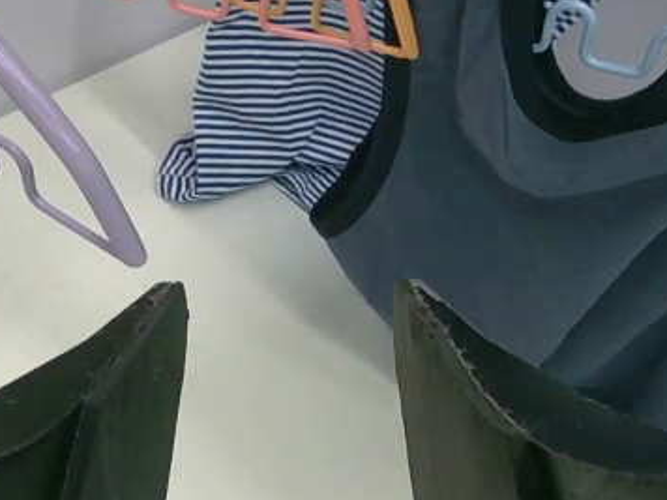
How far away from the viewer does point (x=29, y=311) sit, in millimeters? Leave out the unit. 645
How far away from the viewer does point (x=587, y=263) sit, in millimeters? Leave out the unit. 396
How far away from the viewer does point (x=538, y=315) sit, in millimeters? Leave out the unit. 431
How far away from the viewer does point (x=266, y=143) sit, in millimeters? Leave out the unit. 740
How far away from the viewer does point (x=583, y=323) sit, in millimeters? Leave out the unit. 431
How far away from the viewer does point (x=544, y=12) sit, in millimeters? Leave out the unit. 343
